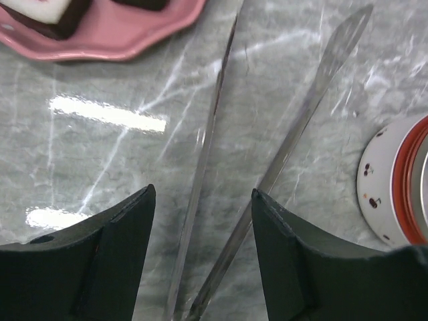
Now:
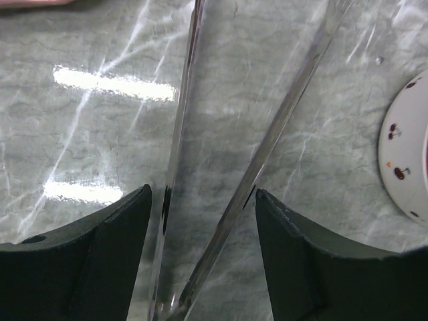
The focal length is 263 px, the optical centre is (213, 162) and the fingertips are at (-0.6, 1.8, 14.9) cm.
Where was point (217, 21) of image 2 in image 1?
[232, 78]
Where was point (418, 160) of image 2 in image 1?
[387, 191]
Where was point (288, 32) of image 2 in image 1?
[287, 89]
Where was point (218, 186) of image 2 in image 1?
[228, 208]
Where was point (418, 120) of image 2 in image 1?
[385, 161]
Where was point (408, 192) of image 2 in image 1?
[381, 218]
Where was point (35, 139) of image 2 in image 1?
[80, 161]
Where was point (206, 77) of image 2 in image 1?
[223, 120]
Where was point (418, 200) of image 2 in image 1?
[388, 225]
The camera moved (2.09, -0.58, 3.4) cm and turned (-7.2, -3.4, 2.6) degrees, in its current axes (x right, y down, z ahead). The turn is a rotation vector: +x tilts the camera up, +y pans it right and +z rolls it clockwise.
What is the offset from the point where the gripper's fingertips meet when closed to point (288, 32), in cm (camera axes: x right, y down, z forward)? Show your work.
Match in image 1: (287, 89)
Lens distortion: small
Corrected for the turn = (287, 89) rotated by (7.2, 3.4, -2.6) degrees = (304, 46)
Shift in x = 304 - 288 = 16 px
Pixels from centre = 304 - 213 = 91 px
Depth = (focal length · move right - pixels from centre · move ahead) / shift = (263 · 2.09 - 91 · 3.4) / 16 = (549.67 - 309.4) / 16 = 240.27 / 16 = 15.0 cm
Right of the camera = (x - centre x) · depth / focal length = (288 - 213) · 15.0 / 263 = 4.3 cm
Down from the camera = (y - centre y) · depth / focal length = (32 - 162) · 15.0 / 263 = -7.4 cm
From the fingertips = (right, down, depth) - fingertips = (4.3, -7.4, 15.0) - (-0.6, 1.8, 14.9) = (4.9, -9.2, 0.1) cm
Would the fingertips close on that exact spot? no
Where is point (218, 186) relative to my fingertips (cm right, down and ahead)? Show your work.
Match in image 1: (228, 208)
Lens distortion: small
Corrected for the turn = (228, 208) rotated by (7.2, 3.4, -2.6) degrees = (245, 174)
Shift in x = 245 - 218 = 27 px
Pixels from centre = 245 - 213 = 32 px
Depth = (focal length · move right - pixels from centre · move ahead) / shift = (263 · 2.09 - 32 · 3.4) / 27 = (549.67 - 108.8) / 27 = 440.87 / 27 = 16.3 cm
Right of the camera = (x - centre x) · depth / focal length = (218 - 213) · 16.3 / 263 = 0.3 cm
Down from the camera = (y - centre y) · depth / focal length = (186 - 162) · 16.3 / 263 = 1.5 cm
From the fingertips = (right, down, depth) - fingertips = (0.3, 1.5, 16.3) - (-0.6, 1.8, 14.9) = (0.9, -0.3, 1.4) cm
Would the fingertips close on that exact spot? maybe
